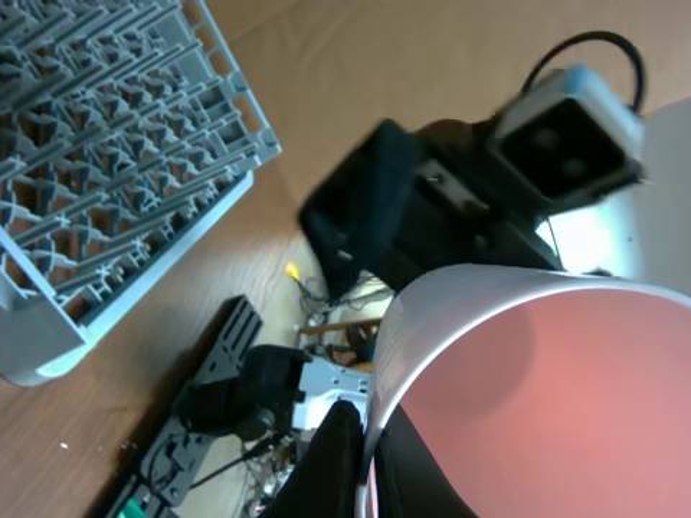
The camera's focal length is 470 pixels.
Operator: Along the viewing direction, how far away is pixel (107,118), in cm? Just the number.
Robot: 56.2
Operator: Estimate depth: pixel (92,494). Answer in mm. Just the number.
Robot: 439
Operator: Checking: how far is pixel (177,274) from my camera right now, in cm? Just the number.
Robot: 62.3
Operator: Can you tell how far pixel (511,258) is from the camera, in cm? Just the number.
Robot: 21.4
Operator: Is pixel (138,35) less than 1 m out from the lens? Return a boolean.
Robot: true
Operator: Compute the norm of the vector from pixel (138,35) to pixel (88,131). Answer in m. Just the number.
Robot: 0.213
